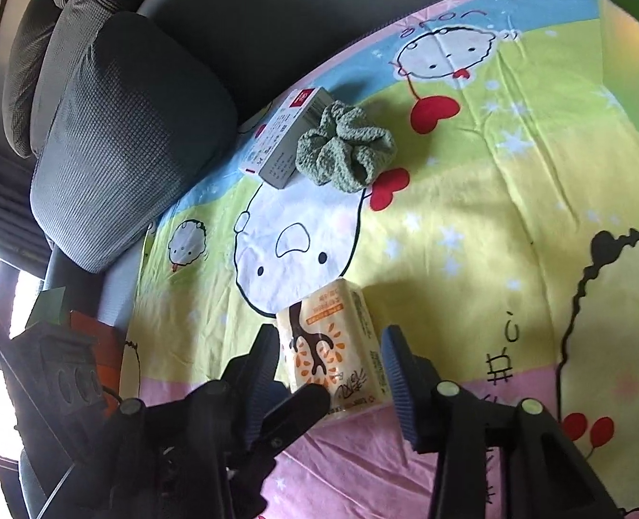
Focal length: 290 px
estimated depth of the tissue pack at (331, 353): 13.8 cm
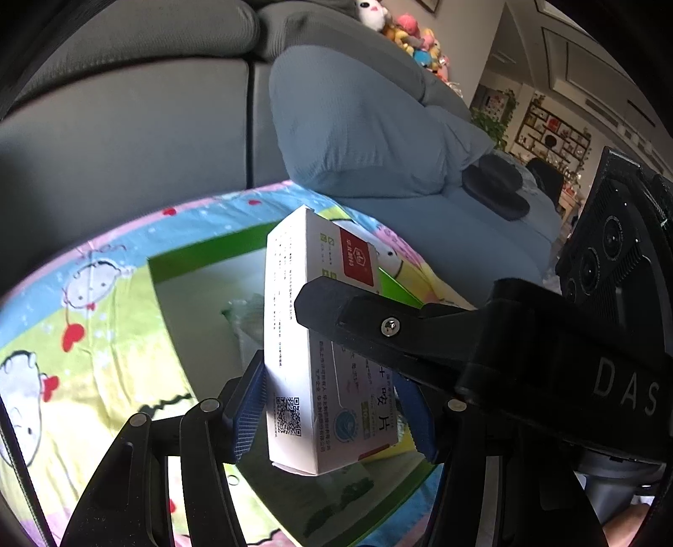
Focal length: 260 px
estimated depth of the surface at (544, 202): 104.6 cm
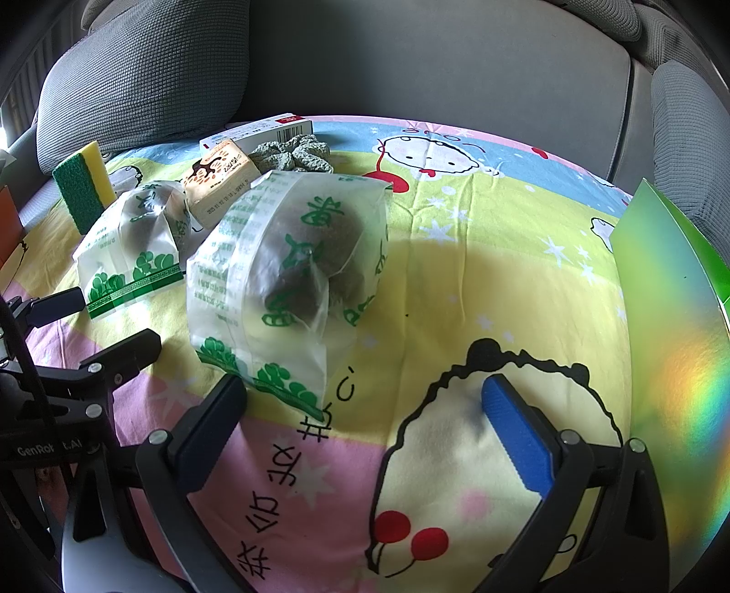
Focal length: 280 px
estimated depth of the surface at (509, 256): 15.0 cm
